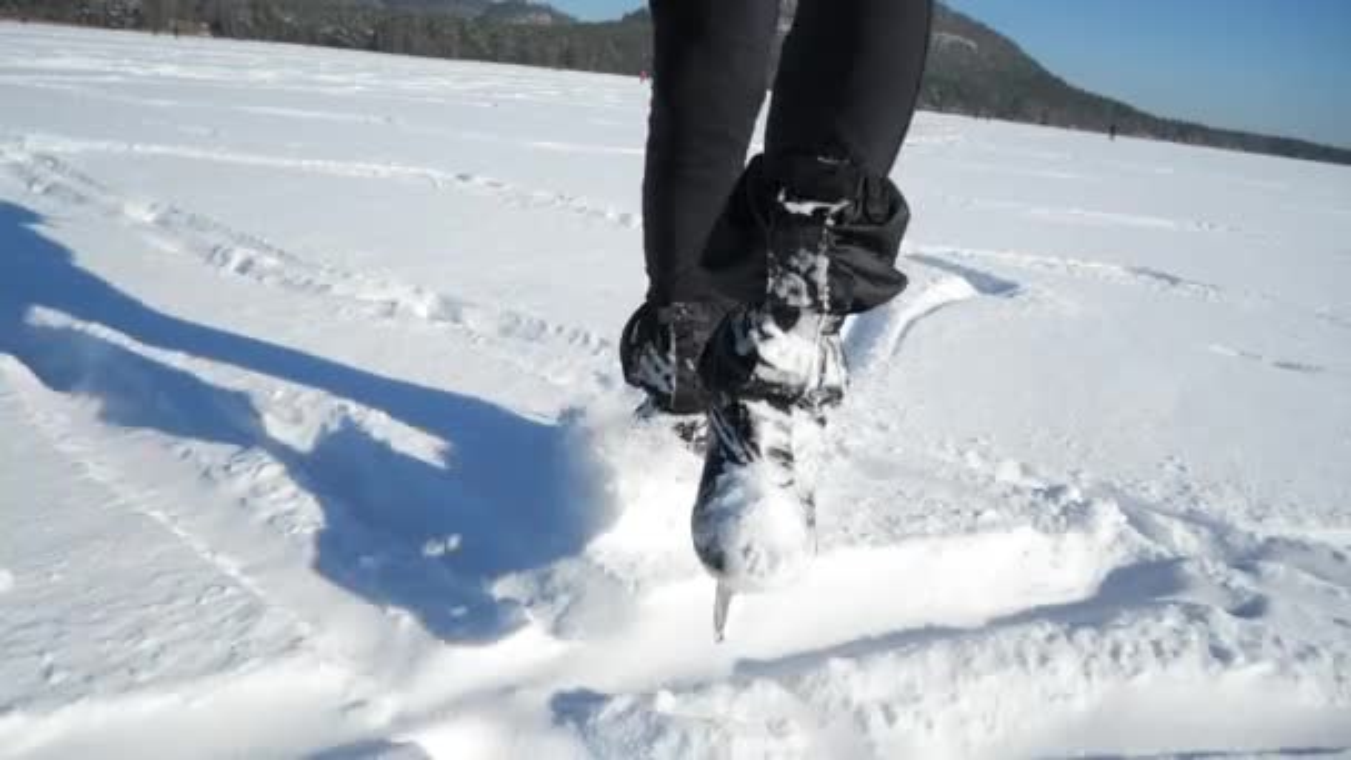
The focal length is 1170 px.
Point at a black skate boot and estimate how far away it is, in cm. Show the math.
Pixel: (785, 376)
Edge pixels: (718, 634), (838, 163)
Span in the image = sqrt((838 - 718)**2 + (634 - 163)**2) = 486 px
Actual span ~ 32.0 cm
Distance from the camera = focal length * actual span / span in the image = 1170 * 32.0 / 486 = 77.0 cm
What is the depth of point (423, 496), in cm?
100.4
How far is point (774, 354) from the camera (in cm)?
77.1
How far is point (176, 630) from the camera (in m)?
0.786
